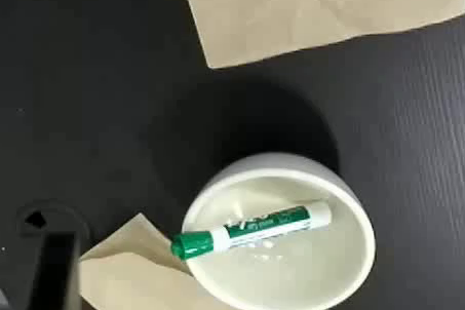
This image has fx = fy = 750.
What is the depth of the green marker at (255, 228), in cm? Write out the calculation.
Physical size ≈ 11.8 cm
Opposite edges: (172, 249), (329, 211)
Size in the image = √((329 - 172)² + (249 - 211)²) = 162 px
Distance = focal length · physical size / size in the image = 750 · 11.8 / 162 = 54.6 cm
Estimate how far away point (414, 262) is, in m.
0.577
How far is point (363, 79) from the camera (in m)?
0.500
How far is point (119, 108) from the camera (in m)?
0.549
